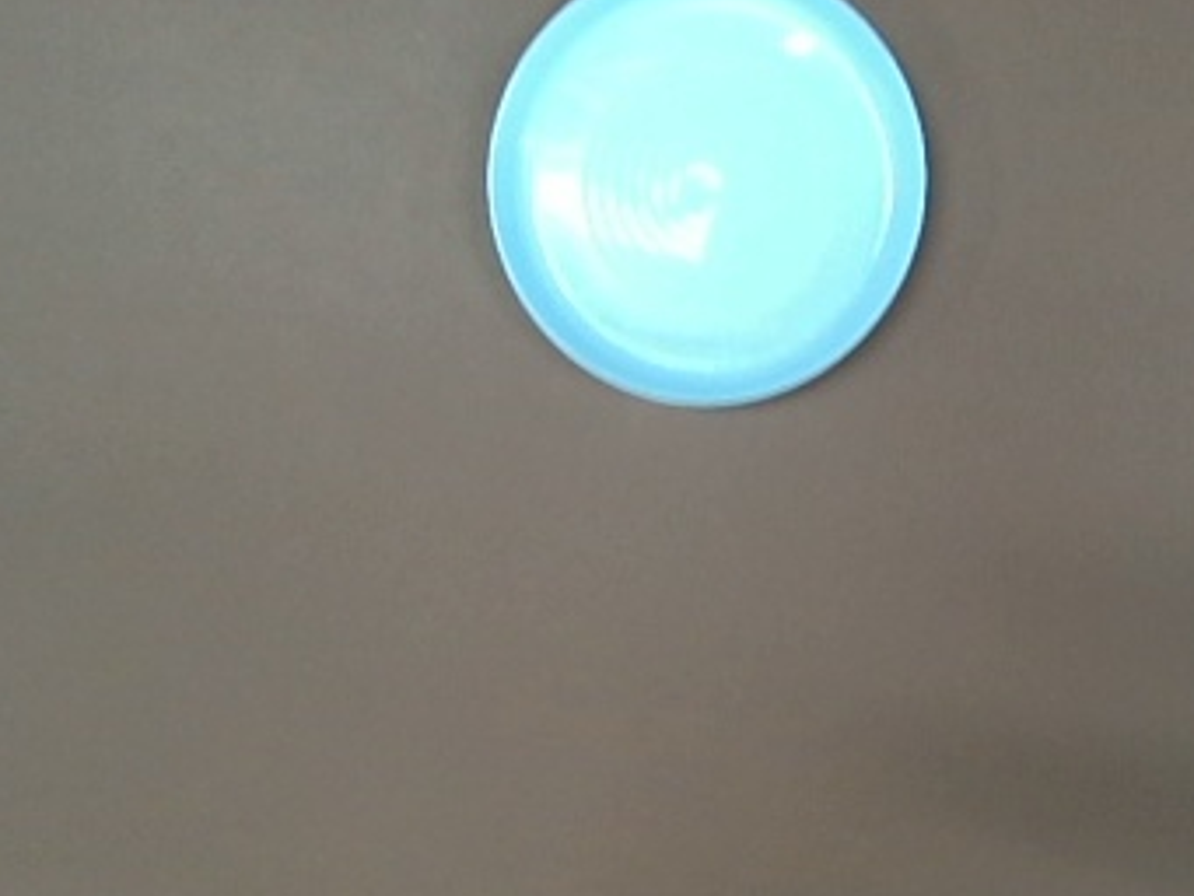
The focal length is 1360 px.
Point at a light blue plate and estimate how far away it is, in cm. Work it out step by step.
Position in the image: (709, 166)
Edges: (488, 178), (926, 178)
Size in pixels = 926 - 488 = 438 px
True size ~ 18.4 cm
Depth = focal length * true size / size in pixels = 1360 * 18.4 / 438 = 57.1 cm
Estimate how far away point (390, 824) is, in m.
0.636
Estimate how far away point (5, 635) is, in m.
0.632
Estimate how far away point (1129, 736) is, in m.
0.613
